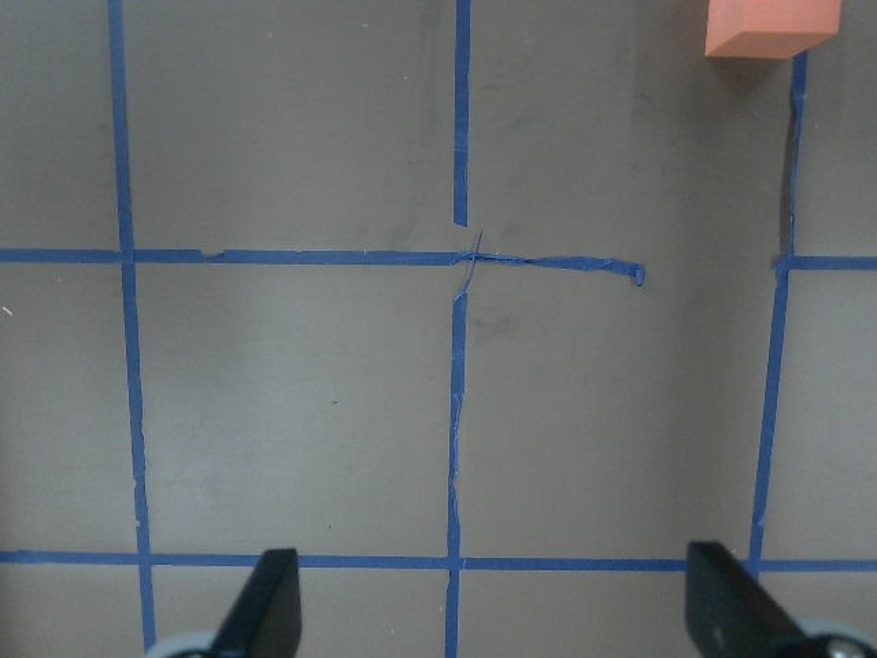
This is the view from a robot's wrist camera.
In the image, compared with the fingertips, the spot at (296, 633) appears lower.
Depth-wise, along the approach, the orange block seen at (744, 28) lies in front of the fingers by 258 millimeters.
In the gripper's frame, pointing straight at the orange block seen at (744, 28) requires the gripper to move up.
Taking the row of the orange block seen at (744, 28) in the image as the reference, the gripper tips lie below it.
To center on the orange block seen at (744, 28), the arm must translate right.
